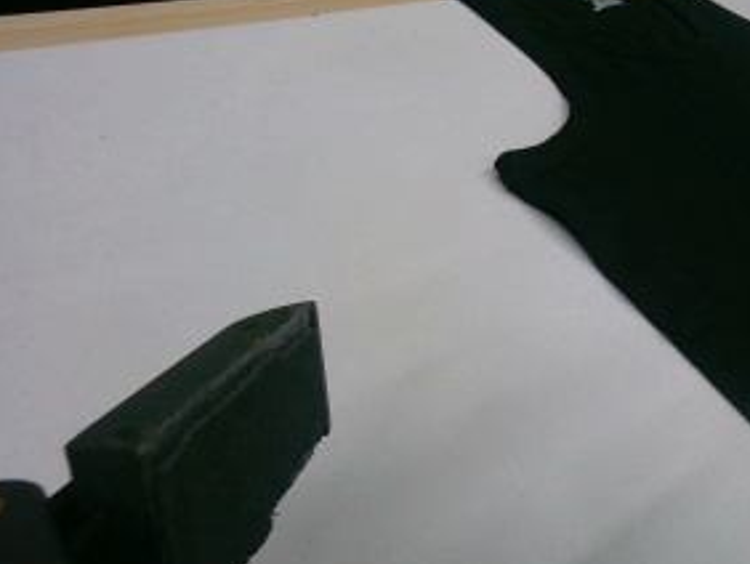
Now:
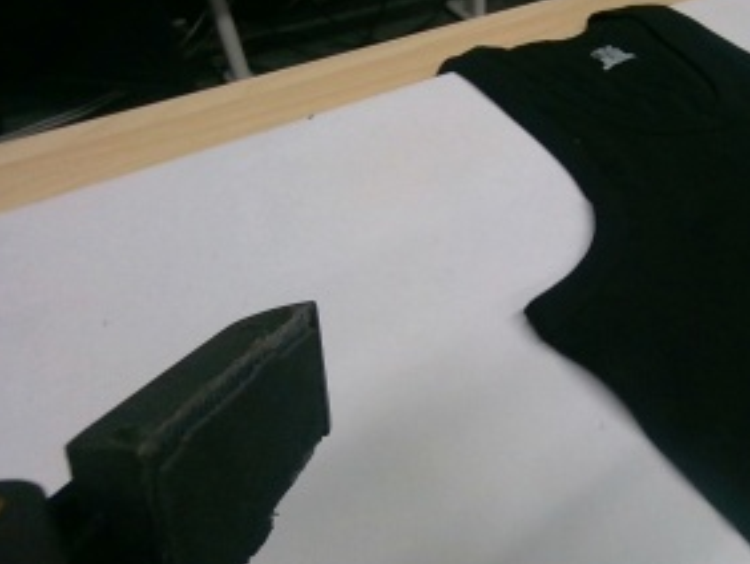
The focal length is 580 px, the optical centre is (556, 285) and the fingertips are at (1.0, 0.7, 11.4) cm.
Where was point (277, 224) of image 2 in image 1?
[272, 86]
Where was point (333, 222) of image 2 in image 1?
[325, 90]
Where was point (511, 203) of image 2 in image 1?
[494, 93]
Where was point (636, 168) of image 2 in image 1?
[614, 80]
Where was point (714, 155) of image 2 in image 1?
[687, 79]
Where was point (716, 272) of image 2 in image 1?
[679, 160]
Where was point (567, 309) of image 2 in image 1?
[536, 166]
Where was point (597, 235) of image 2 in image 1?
[569, 123]
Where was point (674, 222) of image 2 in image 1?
[644, 121]
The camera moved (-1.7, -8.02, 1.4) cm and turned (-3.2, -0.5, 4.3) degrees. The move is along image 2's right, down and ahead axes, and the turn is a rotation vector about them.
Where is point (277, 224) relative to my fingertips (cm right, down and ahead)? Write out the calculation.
Same point in image 1: (272, 86)
Lens distortion: small
With the camera's turn undone = (272, 86) rotated by (3.2, 0.5, -4.3) degrees = (257, 72)
Disparity in y = 72 - 224 = -152 px
Pixels from centre = 72 - 285 = -213 px
Depth = (focal length * move down - pixels from centre * move ahead) / disparity = (580 * (-8.02) - (-213) * 1.4) / (-152) = (-4651.6 - (-298.2)) / (-152) = -4353.4 / (-152) = 28.6 cm
Right of the camera = (x - centre x) * depth / focal length = (277 - 556) * 28.6 / 580 = -13.8 cm
Down from the camera = (y - centre y) * depth / focal length = (224 - 285) * 28.6 / 580 = -3.0 cm
Offset = (right, down, depth) - fingertips = (-13.8, -3.0, 28.6) - (1.0, 0.7, 11.4) = (-14.8, -3.7, 17.2) cm
Is that point where the fingertips would close? no
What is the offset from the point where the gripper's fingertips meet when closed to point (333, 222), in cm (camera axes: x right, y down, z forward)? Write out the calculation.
Same point in image 1: (325, 90)
Lens distortion: small
With the camera's turn undone = (325, 90) rotated by (3.2, 0.5, -4.3) degrees = (311, 72)
Disparity in y = 72 - 222 = -150 px
Pixels from centre = 72 - 285 = -213 px
Depth = (focal length * move down - pixels from centre * move ahead) / disparity = (580 * (-8.02) - (-213) * 1.4) / (-150) = (-4651.6 - (-298.2)) / (-150) = -4353.4 / (-150) = 29.0 cm
Right of the camera = (x - centre x) * depth / focal length = (333 - 556) * 29.0 / 580 = -11.2 cm
Down from the camera = (y - centre y) * depth / focal length = (222 - 285) * 29.0 / 580 = -3.1 cm
Offset = (right, down, depth) - fingertips = (-11.2, -3.1, 29.0) - (1.0, 0.7, 11.4) = (-12.2, -3.8, 17.6) cm
Is that point where the fingertips would close? no
